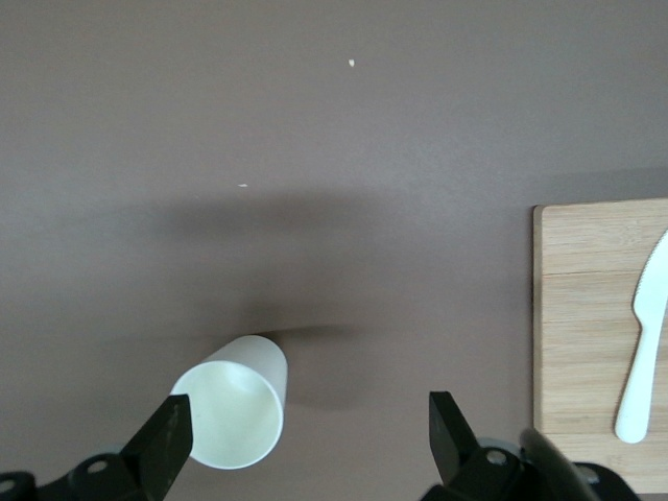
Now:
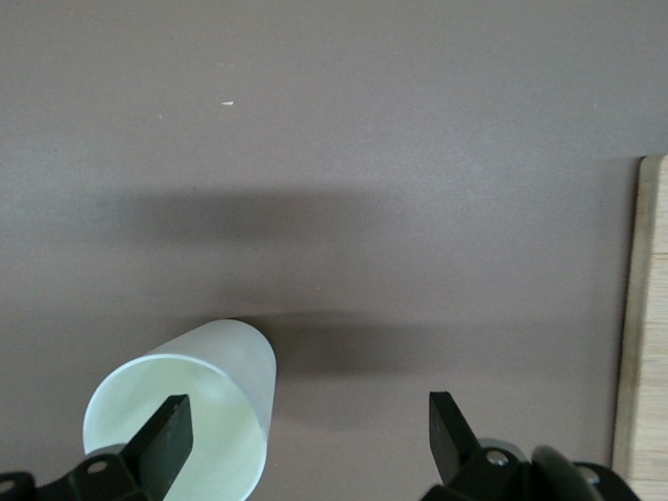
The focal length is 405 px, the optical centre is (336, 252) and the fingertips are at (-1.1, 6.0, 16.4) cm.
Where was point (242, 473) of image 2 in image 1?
[262, 444]
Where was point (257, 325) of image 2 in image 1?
[271, 335]
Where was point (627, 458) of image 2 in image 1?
[540, 418]
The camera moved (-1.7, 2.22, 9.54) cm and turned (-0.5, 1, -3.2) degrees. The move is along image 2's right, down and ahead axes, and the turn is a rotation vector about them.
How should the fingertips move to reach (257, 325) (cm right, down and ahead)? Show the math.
Match in image 1: (271, 335)
Lens distortion: small
Corrected for the turn = (271, 335) rotated by (0.5, -1, 3.2) degrees = (259, 328)
Parallax in y = 328 − 325 = 3 px, too small to triangulate
Estimated depth ≈ 23.9 cm
Right of the camera = (x − centre x) × depth / focal length = (257 − 336) × 23.9 / 405 = -4.7 cm
Down from the camera = (y − centre y) × depth / focal length = (325 − 252) × 23.9 / 405 = 4.3 cm
Offset = (right, down, depth) − fingertips = (-4.7, 4.3, 23.9) − (-1.1, 6.0, 16.4) = (-3.6, -1.7, 7.5) cm
Would the fingertips close on that exact spot? no
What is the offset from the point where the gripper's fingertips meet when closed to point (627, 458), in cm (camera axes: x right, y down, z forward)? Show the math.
Match in image 1: (540, 418)
Lens distortion: small
Corrected for the turn = (540, 418) rotated by (0.5, -1, 3.2) degrees = (521, 423)
Parallax in x = 521 − 627 = -106 px
Pixels from centre = 521 − 336 = 185 px
Depth = (focal length × move right − pixels from centre × move ahead) / parallax = (405 × (-1.7) − 185 × 9.54) / (-106) = (-688.5 − 1764.9) / (-106) = -2453.4 / (-106) = 23.1 cm
Right of the camera ≈ 16.8 cm
Down from the camera ≈ 11.9 cm
Offset = (right, down, depth) − fingertips = (16.8, 11.9, 23.1) − (-1.1, 6.0, 16.4) = (17.9, 5.9, 6.7) cm
Would the fingertips close on that exact spot? no
